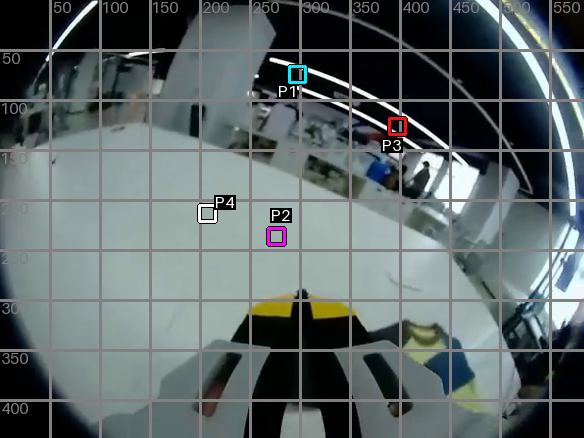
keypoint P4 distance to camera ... 0.44 meters
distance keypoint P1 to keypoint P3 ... 3.86 meters
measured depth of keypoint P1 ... 5.10 meters
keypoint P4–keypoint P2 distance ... 0.18 meters
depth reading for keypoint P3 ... 5.76 meters
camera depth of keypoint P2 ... 0.48 meters
